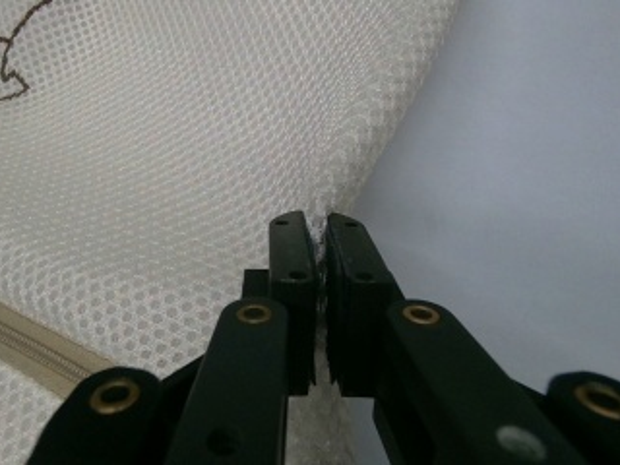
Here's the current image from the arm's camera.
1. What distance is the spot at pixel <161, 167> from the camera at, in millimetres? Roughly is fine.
142
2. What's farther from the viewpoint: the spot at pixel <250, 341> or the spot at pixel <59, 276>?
spot at pixel <59, 276>
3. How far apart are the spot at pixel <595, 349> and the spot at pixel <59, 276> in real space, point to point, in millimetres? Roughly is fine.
148
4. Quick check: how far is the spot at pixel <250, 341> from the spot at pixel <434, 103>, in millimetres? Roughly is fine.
127
